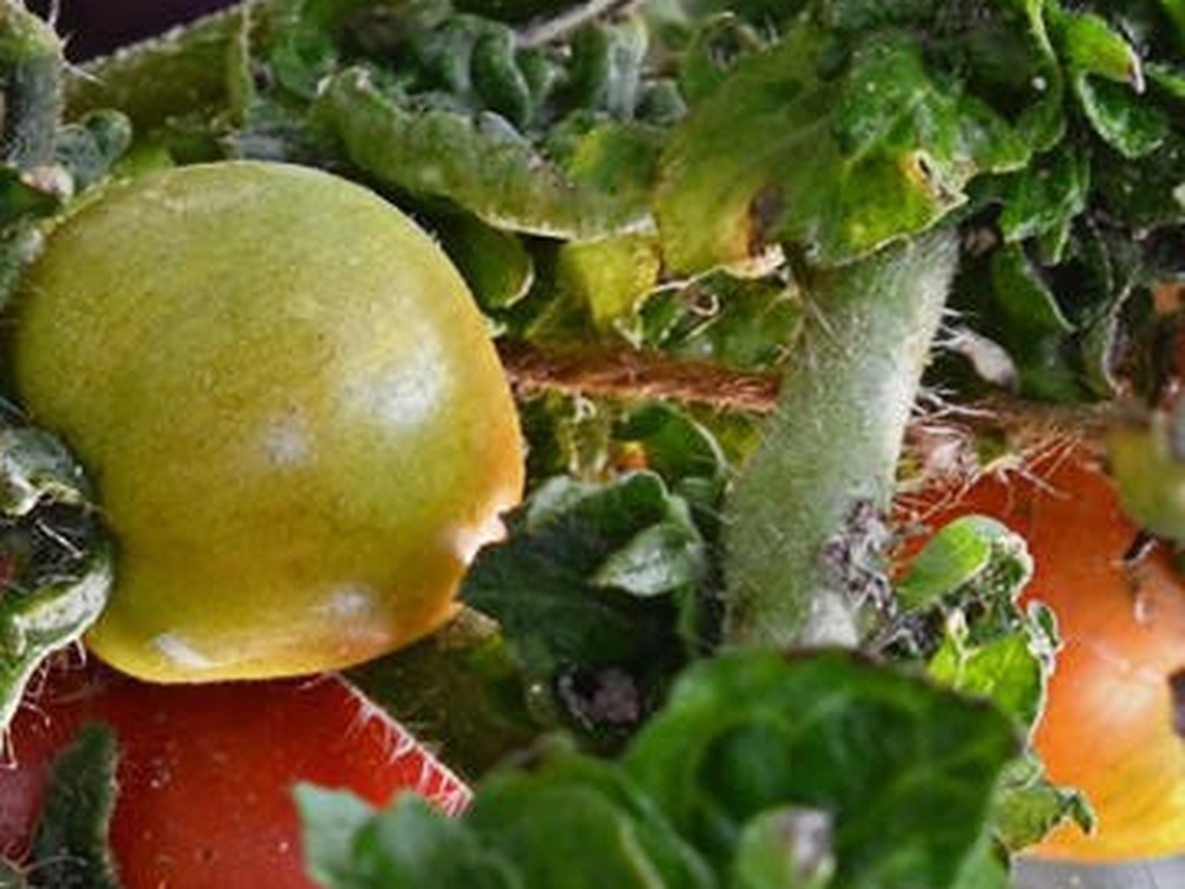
Width-wise, the unripe green tomato seen at (267, 418) comes in at 37 mm.
